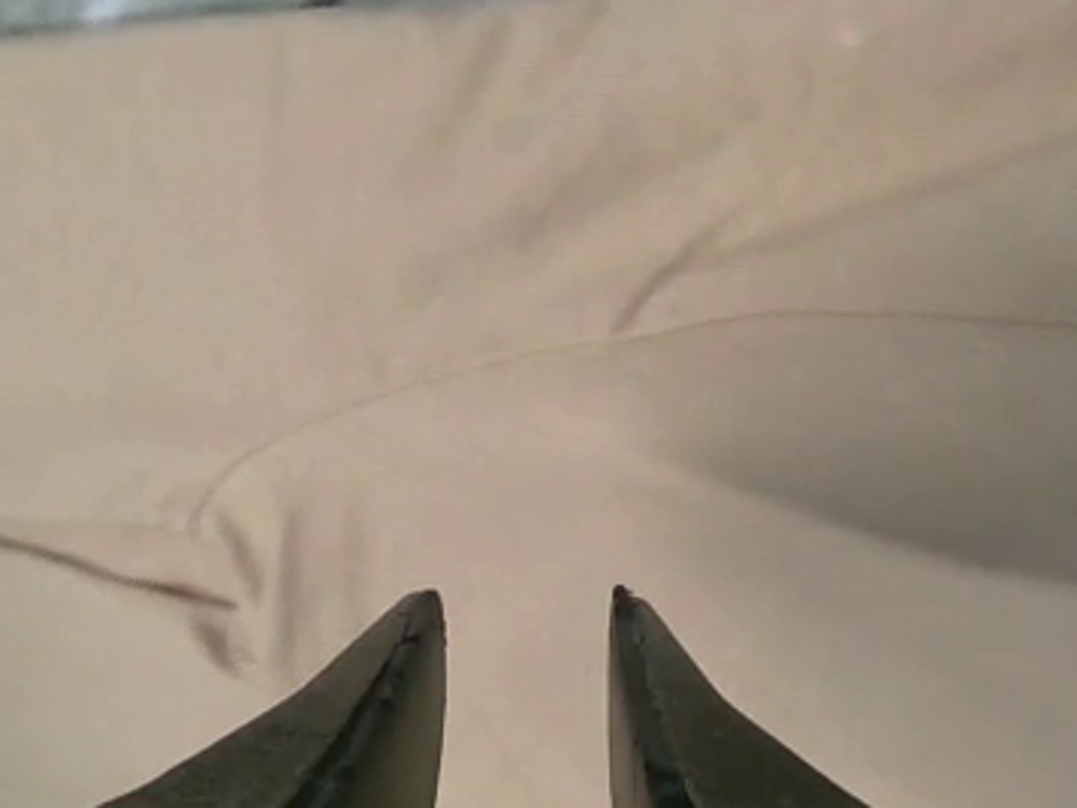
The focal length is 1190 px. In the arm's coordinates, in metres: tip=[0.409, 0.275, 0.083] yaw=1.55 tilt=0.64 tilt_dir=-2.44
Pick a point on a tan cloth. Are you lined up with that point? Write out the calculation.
Tan cloth: pixel (978, 303)
Where the gripper would land, going straight down: (705, 448)
Gap right in the image ≈ 0.040 m
Gap up in the image ≈ 0.030 m
Image right, in the arm's axes = (cos(yaw), sin(yaw)) = (cos(1.55), sin(1.55)) = (0.021, 1.000)
Image up, in the arm's axes = (-sin(yaw), cos(yaw)) = (-1.000, 0.021)
Move = gap right · image right + gap up · image up = 0.040 · (0.021, 1.000) + 0.030 · (-1.000, 0.021) = (-0.029, 0.041) m
Goal = tip + move = (0.409, 0.275) + (-0.029, 0.041) = (0.380, 0.316) m
Length of the move = √((-0.029)² + 0.041²) = 0.050 m
Lined up (within 0.02 m)? 0.050 ≥ 0.02, so no
